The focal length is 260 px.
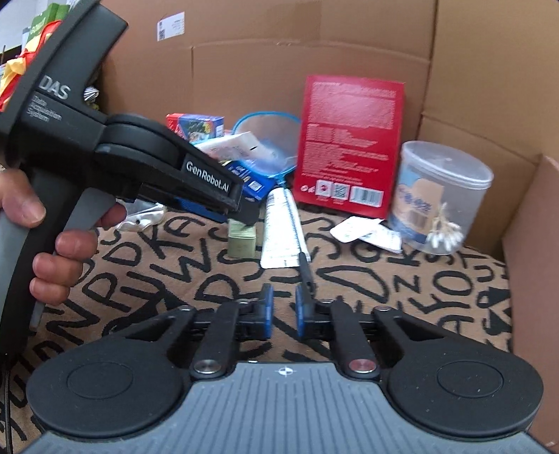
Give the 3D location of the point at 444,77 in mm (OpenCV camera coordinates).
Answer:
(167, -154, 199)

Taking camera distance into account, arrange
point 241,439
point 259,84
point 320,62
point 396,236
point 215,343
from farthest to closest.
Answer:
point 259,84 > point 320,62 > point 396,236 > point 215,343 > point 241,439

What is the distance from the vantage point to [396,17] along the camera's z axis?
190 millimetres

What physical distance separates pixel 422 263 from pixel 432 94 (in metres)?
0.174

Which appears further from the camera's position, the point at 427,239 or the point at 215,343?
the point at 427,239

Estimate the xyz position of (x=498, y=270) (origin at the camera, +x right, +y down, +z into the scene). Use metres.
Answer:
(0.218, 0.044, 0.194)

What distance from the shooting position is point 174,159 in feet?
0.341

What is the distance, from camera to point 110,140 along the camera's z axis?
0.288 ft

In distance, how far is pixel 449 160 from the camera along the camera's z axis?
0.196 metres

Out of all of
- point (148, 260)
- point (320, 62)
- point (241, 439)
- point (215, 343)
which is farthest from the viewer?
point (320, 62)

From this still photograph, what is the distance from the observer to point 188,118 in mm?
295

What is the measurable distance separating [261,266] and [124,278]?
114 mm

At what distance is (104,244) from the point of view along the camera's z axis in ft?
0.700

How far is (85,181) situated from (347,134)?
22.0 centimetres

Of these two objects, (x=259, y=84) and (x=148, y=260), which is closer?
(x=148, y=260)

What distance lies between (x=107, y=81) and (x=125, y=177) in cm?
62.4

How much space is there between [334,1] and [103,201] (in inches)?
11.75

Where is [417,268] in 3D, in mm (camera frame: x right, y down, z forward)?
(120, 36, 205)

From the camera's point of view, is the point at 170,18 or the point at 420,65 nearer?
the point at 420,65

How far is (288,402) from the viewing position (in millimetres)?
46

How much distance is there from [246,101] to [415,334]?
0.346 m

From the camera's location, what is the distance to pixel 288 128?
316 millimetres

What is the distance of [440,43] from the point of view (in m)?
0.181
